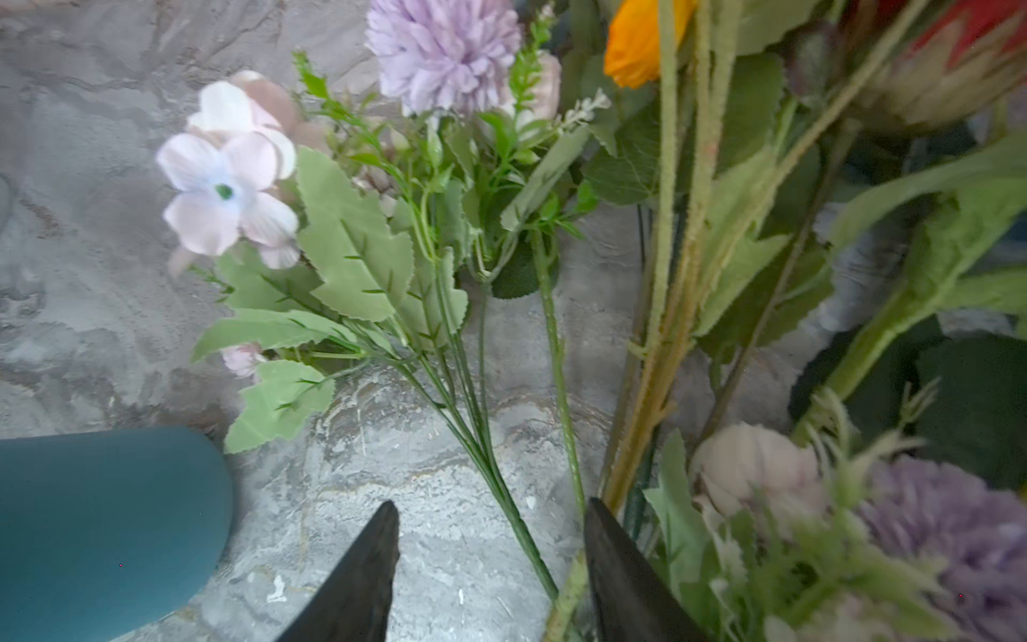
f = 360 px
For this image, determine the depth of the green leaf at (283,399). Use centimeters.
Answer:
18.5 centimeters.
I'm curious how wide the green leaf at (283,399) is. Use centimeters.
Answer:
3.5 centimeters.
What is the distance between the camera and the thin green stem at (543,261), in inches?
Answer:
7.8 inches.
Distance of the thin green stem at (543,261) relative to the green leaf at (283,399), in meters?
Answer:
0.153 meters.
